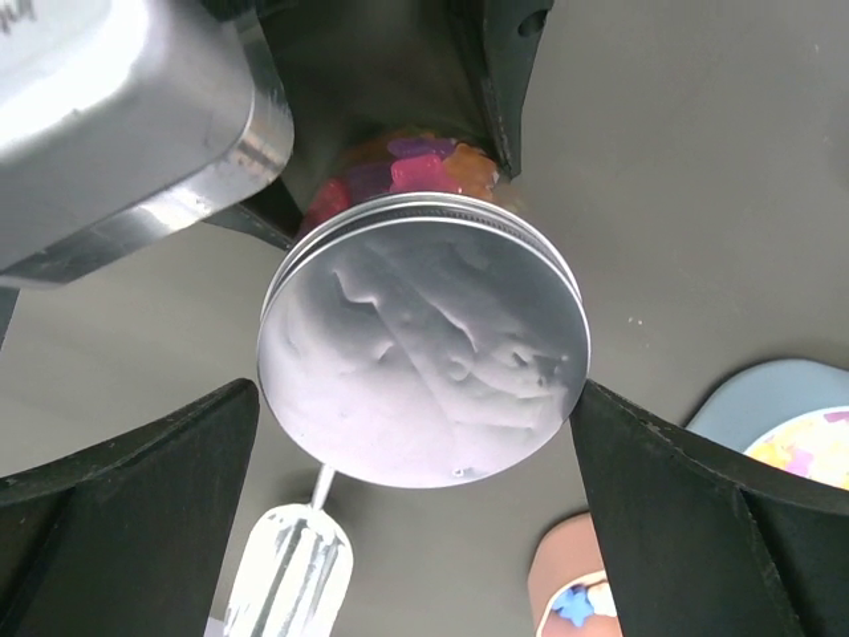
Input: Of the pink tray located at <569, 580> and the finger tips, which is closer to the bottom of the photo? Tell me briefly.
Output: The pink tray located at <569, 580> is nearer the bottom of the photo than the finger tips.
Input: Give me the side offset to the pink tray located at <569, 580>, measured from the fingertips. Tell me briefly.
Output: From here, 8.3 cm right.
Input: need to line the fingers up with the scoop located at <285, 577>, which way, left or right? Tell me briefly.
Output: Left.
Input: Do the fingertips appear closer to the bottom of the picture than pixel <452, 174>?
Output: Yes.
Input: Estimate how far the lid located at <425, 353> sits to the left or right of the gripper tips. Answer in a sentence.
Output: It's 0.4 cm right.
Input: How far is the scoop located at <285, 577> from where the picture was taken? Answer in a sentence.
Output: It's roughly 28.5 cm from the lens.
